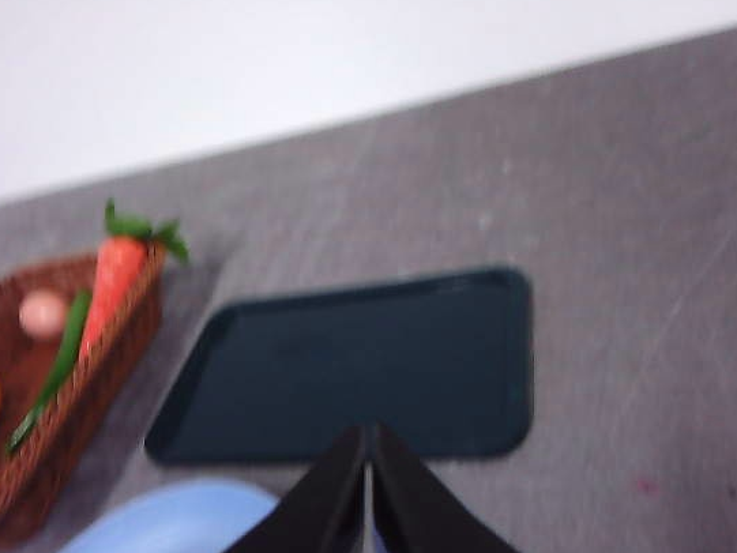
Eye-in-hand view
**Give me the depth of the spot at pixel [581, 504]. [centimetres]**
30.6

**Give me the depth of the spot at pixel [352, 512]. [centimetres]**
9.1

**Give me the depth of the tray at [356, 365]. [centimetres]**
42.6

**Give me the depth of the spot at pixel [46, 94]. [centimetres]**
82.0

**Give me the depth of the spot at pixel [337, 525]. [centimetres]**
8.0

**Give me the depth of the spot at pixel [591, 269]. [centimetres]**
43.0

